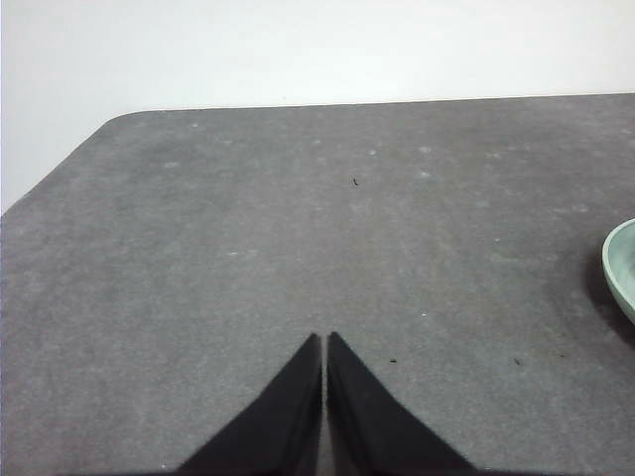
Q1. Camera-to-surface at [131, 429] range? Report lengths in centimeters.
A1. Around 23.6 centimetres.

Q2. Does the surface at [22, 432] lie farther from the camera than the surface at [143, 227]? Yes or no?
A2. no

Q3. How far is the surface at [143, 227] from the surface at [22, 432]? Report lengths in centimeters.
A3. Around 20.4 centimetres, point to point.

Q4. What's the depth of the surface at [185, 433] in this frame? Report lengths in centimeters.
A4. Looks like 23.3 centimetres.

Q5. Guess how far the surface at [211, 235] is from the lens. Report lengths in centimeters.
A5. Roughly 39.2 centimetres.

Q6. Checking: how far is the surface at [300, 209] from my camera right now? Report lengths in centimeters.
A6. That's 42.8 centimetres.

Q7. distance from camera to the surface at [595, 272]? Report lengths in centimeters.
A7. Close to 33.7 centimetres.

